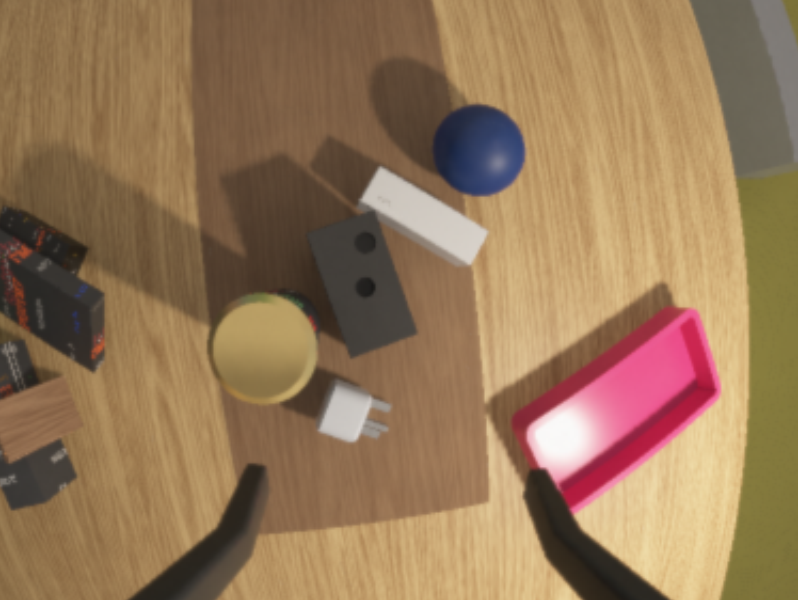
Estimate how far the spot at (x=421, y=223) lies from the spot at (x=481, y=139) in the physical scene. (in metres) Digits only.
0.069

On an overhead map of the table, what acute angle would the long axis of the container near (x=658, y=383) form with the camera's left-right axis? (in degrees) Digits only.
29

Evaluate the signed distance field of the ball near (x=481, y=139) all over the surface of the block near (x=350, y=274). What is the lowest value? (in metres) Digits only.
0.058

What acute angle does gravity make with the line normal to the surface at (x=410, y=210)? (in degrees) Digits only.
1

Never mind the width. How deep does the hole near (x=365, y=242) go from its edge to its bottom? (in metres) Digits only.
0.011

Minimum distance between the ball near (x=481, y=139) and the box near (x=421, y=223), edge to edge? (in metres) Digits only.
0.015

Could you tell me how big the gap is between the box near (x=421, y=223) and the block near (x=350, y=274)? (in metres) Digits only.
0.004

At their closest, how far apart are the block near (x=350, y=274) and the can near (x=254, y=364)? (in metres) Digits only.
0.011

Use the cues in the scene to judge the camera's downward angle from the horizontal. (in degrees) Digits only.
81

